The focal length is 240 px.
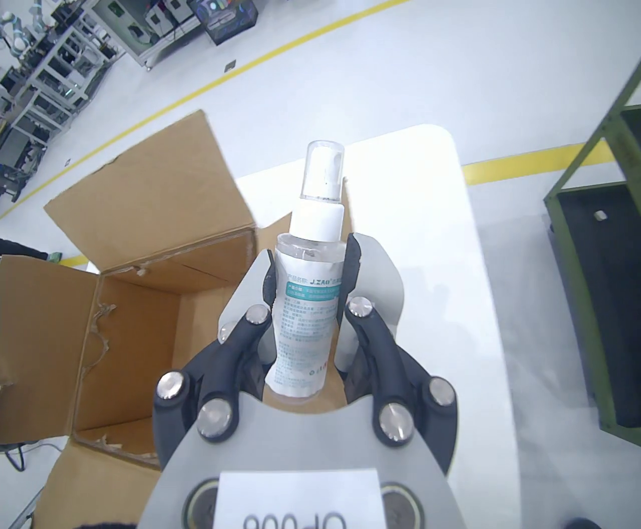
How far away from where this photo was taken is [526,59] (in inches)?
38.38

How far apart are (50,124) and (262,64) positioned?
428.8cm

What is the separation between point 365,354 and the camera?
77mm

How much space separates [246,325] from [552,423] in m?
1.019

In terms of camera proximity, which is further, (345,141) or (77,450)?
(345,141)

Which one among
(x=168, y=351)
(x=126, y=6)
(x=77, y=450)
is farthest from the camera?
(x=126, y=6)

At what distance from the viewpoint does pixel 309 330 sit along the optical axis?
0.127 m

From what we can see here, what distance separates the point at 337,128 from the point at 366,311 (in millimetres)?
1415

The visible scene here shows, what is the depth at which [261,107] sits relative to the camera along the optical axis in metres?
1.623

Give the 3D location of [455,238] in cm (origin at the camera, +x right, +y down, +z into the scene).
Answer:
(20.3, -2.6, 32.4)

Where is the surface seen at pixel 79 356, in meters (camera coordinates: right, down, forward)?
(-0.323, 0.140, 0.323)

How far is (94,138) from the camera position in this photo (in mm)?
2774

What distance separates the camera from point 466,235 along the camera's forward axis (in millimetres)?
318

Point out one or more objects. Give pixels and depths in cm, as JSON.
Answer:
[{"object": "spray bottle", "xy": [308, 300], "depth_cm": 12.2}, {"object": "box", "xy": [150, 281], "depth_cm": 40.6}]

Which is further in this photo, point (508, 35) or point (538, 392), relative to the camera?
point (508, 35)

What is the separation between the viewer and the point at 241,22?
2.050 m

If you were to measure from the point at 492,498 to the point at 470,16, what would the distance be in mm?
1986

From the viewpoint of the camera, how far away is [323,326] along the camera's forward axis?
129mm
